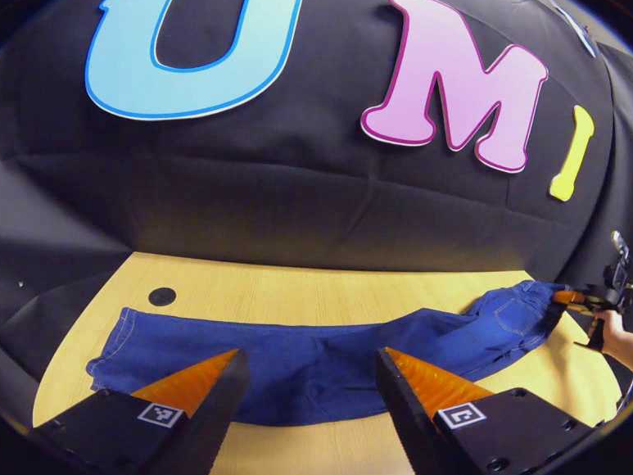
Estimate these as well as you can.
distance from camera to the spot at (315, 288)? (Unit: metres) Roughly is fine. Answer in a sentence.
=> Along the camera's viewing axis, the spot at (315, 288) is 0.51 metres out.
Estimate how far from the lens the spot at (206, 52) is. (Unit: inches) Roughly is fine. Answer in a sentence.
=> The camera sees the spot at (206, 52) at a depth of 9 inches.
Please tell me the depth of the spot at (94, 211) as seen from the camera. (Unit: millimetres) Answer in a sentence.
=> Along the camera's viewing axis, the spot at (94, 211) is 375 millimetres out.
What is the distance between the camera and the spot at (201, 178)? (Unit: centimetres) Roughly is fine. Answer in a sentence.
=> The estimated depth of the spot at (201, 178) from the camera is 36 centimetres.
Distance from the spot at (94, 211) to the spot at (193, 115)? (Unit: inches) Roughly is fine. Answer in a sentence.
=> distance from the spot at (193, 115) to the spot at (94, 211) is roughly 13 inches
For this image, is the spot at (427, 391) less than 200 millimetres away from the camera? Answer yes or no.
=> yes
